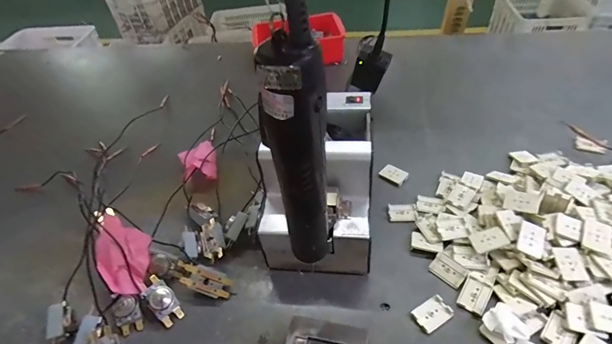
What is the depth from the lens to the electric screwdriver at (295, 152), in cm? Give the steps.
Edges: (287, 59), (303, 262)
Physical size across the line of sight ≈ 14.4 cm
Size in pixels = √((303 − 287)² + (262 − 59)²) = 204 px
Focal length ≈ 340 px
Depth = focal length × physical size / size in pixels = 340 × 14.4 / 204 = 24.0 cm
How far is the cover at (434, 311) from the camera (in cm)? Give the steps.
Edges: (421, 328), (450, 306)
Physical size across the line of sight ≈ 3.9 cm
Size in pixels = √((450 − 421)² + (328 − 306)²) = 36 px
Depth = focal length × physical size / size in pixels = 340 × 3.9 / 36 = 36.8 cm
